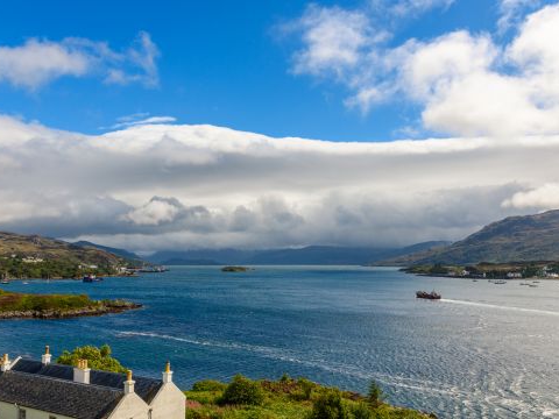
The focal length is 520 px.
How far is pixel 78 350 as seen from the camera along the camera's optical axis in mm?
64491

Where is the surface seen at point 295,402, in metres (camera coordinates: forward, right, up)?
(64.63, 1.95, -23.90)

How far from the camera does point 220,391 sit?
220 feet

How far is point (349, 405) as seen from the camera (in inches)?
1984

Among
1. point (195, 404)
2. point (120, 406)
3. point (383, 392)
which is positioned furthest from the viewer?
point (383, 392)

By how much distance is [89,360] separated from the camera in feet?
208

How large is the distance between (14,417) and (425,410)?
159 feet

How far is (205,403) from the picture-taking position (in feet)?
198

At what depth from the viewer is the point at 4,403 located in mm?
44104

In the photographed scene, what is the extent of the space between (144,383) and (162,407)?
111 inches

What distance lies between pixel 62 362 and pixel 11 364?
1596 cm

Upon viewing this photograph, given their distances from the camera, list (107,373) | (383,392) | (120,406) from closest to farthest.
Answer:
(120,406), (107,373), (383,392)

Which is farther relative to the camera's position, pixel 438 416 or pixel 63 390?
pixel 438 416

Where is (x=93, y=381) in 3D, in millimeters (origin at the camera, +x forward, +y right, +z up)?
(45587, -16231, -14986)

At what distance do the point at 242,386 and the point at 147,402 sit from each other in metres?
20.8

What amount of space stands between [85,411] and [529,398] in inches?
2434

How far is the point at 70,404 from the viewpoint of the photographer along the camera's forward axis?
4084cm

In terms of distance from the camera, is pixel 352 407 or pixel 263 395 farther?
pixel 263 395

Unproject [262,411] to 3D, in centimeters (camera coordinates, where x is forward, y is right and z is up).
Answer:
(5678, -184, -2201)

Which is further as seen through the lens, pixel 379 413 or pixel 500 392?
pixel 500 392

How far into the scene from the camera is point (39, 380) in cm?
4455

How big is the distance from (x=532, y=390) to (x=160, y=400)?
200ft

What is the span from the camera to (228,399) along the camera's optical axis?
60.4m
